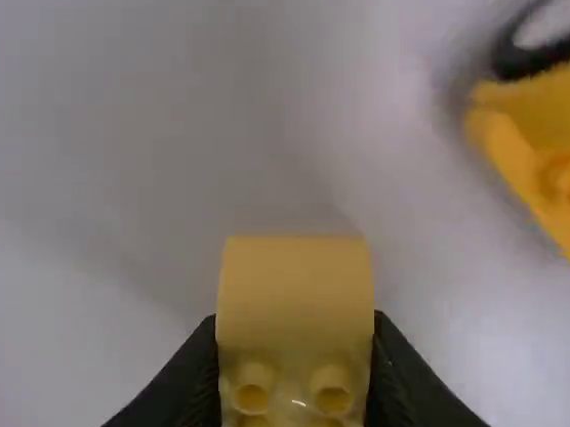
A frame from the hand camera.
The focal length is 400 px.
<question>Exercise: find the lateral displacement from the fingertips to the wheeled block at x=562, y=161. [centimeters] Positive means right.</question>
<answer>4.4</answer>
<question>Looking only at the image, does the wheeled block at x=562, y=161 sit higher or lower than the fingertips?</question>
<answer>higher</answer>
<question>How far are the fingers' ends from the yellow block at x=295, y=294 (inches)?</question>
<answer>0.8</answer>
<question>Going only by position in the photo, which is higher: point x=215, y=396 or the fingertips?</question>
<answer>the fingertips</answer>
